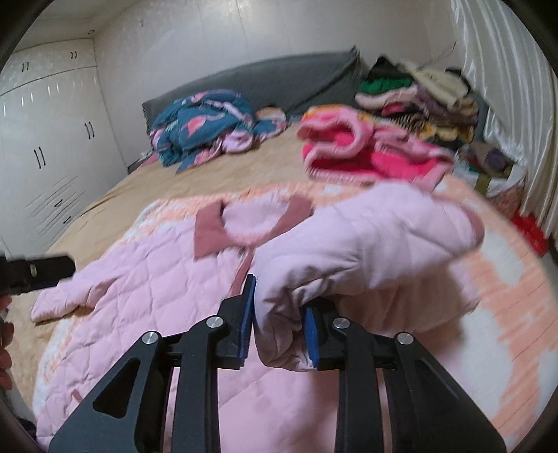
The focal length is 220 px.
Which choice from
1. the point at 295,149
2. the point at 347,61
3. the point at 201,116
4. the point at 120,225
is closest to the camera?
the point at 120,225

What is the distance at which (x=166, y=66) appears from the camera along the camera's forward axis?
62.29 inches

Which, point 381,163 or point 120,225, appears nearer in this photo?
point 381,163

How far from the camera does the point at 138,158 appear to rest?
2.244 m

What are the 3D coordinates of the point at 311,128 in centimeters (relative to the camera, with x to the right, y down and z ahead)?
(11.5, -33.8, 66.1)

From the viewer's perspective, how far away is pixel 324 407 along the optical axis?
136mm

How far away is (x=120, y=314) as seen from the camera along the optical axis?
0.261 m

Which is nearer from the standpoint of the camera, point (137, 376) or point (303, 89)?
point (137, 376)

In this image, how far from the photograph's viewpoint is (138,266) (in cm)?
35.2

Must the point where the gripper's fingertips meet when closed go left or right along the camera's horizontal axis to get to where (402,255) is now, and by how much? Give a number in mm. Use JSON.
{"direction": "right", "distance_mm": 61}

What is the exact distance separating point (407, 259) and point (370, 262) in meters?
0.023

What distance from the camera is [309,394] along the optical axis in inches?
5.94

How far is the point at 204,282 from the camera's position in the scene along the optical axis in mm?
308

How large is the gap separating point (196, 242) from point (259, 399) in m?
0.296

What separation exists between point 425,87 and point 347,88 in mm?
719

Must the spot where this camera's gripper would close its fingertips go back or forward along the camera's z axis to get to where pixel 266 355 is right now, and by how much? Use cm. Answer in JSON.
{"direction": "back", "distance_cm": 3.7}

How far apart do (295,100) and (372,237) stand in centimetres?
188.5

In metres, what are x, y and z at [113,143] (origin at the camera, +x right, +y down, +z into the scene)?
(-2.221, -1.154, 2.088)

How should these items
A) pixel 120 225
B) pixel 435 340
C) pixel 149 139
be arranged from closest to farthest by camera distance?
pixel 435 340
pixel 120 225
pixel 149 139

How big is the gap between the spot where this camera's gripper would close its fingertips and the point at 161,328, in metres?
0.225

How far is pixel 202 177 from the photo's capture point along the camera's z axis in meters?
0.833

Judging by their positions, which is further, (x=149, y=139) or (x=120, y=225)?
(x=149, y=139)

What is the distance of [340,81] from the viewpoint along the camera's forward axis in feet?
4.834

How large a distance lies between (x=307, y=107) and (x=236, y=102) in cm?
70.0

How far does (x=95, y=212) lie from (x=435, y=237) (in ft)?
4.625

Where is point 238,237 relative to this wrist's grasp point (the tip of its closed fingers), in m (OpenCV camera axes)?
(-0.073, -0.020, 0.252)

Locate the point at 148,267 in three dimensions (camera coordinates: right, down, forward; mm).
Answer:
(-246, 74, 351)
